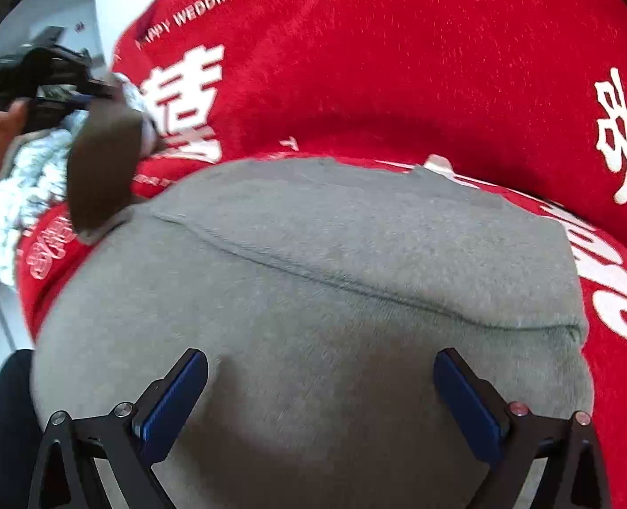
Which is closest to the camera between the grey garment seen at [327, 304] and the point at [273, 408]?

point at [273, 408]

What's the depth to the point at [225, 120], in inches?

18.2

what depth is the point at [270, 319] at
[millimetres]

142

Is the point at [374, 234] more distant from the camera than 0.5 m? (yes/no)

no

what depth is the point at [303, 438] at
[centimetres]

9.1

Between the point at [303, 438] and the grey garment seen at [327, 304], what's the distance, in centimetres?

7.3

